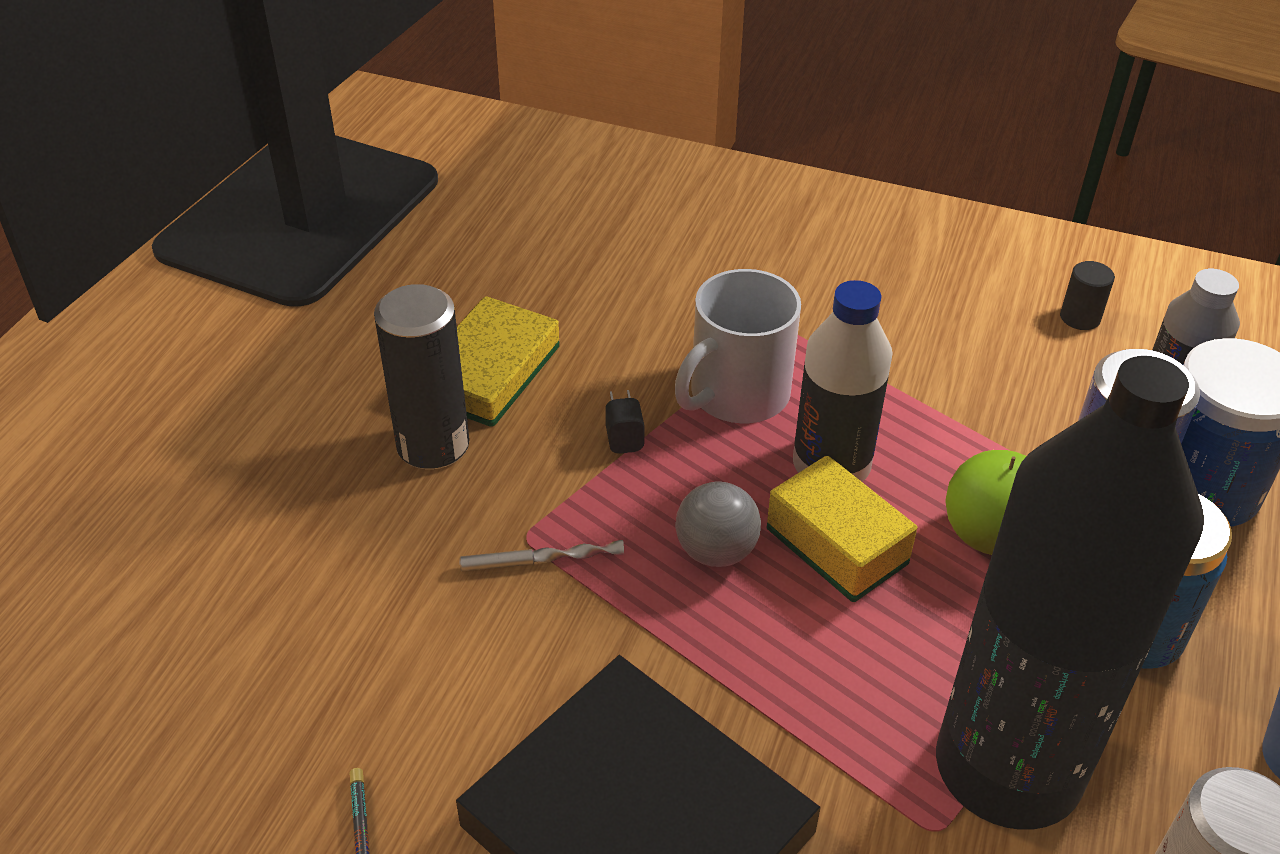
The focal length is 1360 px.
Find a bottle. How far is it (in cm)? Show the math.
Location: (844, 383)
Edge pixels: (803, 372), (886, 384)
Size in the image = √((886 - 803)² + (384 - 372)²) = 84 px
Real size ≈ 5.6 cm
Distance from the camera = focal length · real size / size in the image = 1360 · 5.6 / 84 = 90.7 cm
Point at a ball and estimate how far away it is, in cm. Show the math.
Location: (718, 524)
Edge pixels: (718, 481), (718, 566)
Size in the image = 566 - 481 = 85 px
Real size ≈ 5.5 cm
Distance from the camera = focal length · real size / size in the image = 1360 · 5.5 / 85 = 88.0 cm
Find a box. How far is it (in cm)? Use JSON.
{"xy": [633, 782], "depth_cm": 76.6}
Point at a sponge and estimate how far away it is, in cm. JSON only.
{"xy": [501, 355], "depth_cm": 102.6}
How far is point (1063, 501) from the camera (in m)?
0.62
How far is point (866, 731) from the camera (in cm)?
82.4
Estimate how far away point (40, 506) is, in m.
0.95
